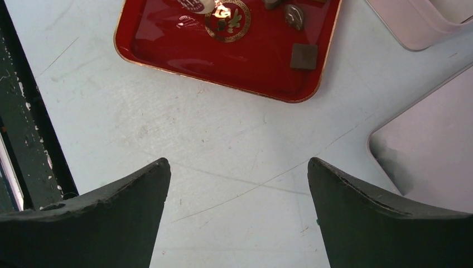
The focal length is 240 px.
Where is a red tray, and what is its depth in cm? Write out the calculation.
Pixel: (164, 41)
Edges: (117, 51), (328, 51)
Apparent size = 328 − 117 = 211 px
True size ≈ 23.9 cm
Distance from the camera = focal length × true size ÷ apparent size = 240 × 23.9 ÷ 211 = 27.2 cm
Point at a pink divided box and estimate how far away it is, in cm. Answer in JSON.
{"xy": [419, 27], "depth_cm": 23.6}
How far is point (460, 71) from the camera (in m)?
0.266
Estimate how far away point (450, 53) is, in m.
0.268
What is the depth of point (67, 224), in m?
0.062
